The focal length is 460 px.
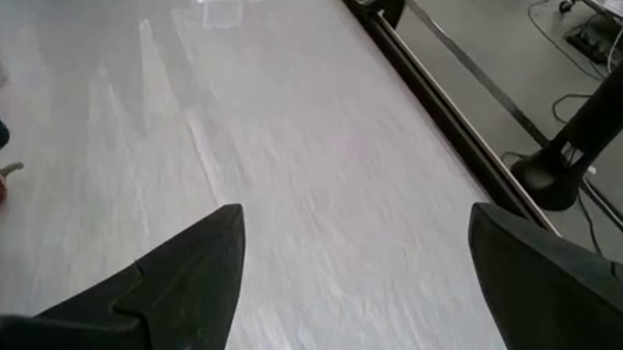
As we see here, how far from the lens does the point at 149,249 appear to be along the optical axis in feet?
1.14

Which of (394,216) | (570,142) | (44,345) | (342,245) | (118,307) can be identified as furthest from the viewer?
(570,142)

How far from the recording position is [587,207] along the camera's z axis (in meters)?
1.77

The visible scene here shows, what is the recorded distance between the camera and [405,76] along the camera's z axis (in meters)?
0.55

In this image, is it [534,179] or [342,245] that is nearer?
[342,245]

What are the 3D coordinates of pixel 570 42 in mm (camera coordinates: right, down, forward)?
(1546, -789, 2639)

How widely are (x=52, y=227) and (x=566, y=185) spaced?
1.72 m

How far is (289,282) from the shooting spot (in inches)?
13.96

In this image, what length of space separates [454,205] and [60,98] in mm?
389

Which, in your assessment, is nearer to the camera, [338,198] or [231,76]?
[338,198]

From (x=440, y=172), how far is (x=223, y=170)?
21.7 centimetres

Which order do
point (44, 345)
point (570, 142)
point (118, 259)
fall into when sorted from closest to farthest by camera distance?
point (44, 345) < point (118, 259) < point (570, 142)

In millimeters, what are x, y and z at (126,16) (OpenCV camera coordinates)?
(-220, -189, 530)

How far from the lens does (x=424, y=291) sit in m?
0.37

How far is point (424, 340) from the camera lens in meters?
0.35

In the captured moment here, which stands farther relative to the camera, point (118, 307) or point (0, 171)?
point (0, 171)

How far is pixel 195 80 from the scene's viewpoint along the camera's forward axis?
1.578 feet

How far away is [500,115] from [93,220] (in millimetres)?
1979

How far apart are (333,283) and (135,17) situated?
39.4 cm

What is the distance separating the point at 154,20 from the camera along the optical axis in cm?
53.4

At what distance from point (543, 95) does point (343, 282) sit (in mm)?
2210

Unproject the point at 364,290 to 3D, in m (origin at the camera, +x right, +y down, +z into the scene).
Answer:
(0.042, 0.090, 0.363)

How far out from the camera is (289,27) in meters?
0.58
